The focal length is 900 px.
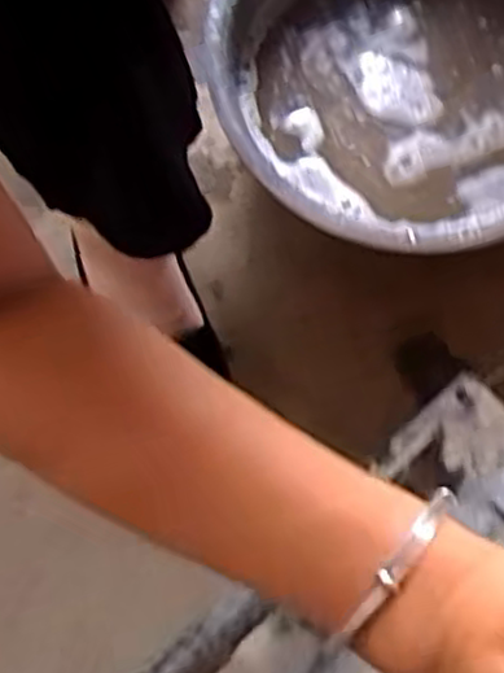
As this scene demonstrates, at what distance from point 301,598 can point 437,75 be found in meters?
0.613

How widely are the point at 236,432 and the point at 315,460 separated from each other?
0.096 feet

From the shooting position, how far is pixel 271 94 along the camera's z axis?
0.788m

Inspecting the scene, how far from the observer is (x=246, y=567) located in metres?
0.298

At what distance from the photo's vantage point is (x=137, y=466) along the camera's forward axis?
307mm

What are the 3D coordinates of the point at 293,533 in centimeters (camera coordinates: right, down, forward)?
(1.4, 6.5, 30.0)

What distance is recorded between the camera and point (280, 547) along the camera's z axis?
298 mm

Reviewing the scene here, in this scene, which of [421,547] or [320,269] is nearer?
[421,547]

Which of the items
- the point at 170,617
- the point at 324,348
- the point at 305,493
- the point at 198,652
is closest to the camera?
the point at 305,493

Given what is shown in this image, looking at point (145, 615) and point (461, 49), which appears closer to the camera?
point (145, 615)

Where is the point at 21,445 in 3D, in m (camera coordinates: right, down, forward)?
(-0.078, 0.037, 0.307)

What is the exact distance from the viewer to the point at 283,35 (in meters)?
0.803

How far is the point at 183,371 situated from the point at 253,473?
0.047 meters

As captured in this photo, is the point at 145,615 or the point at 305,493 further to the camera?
the point at 145,615

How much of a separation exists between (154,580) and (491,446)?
12.20 inches

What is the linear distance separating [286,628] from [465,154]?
0.451m

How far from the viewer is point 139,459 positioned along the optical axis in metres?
0.307

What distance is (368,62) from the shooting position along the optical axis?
2.615 ft

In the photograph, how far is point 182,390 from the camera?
1.059 feet

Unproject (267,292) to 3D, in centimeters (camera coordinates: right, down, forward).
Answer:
(1.3, -3.8, 78.1)

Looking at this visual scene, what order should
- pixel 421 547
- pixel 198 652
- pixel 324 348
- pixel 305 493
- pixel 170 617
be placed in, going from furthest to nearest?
pixel 324 348
pixel 170 617
pixel 198 652
pixel 305 493
pixel 421 547

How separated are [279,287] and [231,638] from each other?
40.3 centimetres

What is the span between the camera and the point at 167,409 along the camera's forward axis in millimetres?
317
